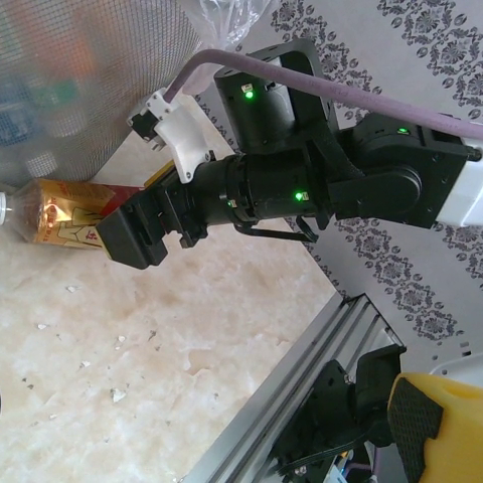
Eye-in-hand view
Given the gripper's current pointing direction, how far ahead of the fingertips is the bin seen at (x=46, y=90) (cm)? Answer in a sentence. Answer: I'd say 26.6cm.
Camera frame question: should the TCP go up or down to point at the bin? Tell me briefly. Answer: Up, in its own frame.
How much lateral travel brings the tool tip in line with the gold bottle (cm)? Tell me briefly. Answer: 12.0cm left to line up with the gold bottle.
